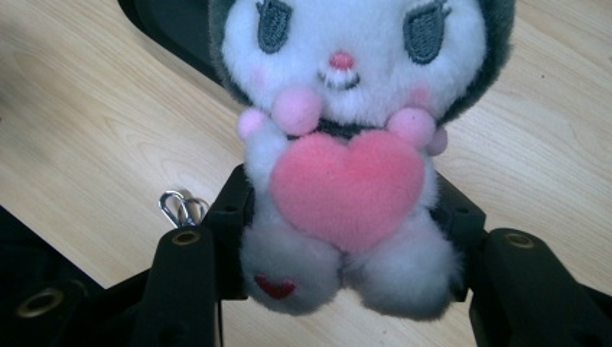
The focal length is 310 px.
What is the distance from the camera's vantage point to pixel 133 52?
310mm

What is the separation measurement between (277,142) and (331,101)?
0.61 inches

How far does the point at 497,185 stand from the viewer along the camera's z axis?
0.870ft

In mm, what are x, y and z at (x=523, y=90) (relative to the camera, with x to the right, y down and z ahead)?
(186, -71, 264)

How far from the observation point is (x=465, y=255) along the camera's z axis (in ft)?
0.245

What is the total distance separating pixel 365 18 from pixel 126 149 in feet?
1.016

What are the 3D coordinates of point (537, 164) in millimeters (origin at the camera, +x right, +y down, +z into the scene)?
(196, -9, 262)

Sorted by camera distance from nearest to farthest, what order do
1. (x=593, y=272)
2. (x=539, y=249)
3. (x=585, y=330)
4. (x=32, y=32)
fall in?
1. (x=585, y=330)
2. (x=539, y=249)
3. (x=593, y=272)
4. (x=32, y=32)

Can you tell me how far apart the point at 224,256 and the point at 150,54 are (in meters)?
0.301

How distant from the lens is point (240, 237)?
7.6 centimetres

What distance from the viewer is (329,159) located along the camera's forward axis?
0.222ft

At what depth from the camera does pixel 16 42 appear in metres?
0.328

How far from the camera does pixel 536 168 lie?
0.858 ft

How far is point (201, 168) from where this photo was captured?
0.980 ft

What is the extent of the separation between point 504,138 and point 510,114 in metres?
0.020

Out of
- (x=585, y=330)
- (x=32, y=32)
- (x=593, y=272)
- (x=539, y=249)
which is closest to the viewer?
(x=585, y=330)

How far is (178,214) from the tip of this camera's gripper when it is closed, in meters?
0.230

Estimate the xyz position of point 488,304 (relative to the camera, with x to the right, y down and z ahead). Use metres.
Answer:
(0.037, 0.026, 0.063)

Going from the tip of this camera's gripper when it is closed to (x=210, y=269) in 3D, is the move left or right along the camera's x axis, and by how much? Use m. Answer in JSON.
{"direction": "left", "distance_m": 0.027}

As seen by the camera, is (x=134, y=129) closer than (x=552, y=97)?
No

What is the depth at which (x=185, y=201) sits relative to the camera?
29.8 cm

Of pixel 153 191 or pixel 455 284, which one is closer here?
pixel 455 284

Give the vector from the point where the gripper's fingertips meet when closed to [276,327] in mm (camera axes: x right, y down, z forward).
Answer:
(-35, 132, 174)

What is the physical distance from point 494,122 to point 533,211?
82 mm

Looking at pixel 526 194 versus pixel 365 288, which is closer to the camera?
pixel 365 288

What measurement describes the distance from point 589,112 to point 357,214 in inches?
11.87

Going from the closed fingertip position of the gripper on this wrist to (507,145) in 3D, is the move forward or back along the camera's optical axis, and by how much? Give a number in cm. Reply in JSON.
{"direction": "forward", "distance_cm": 15.2}
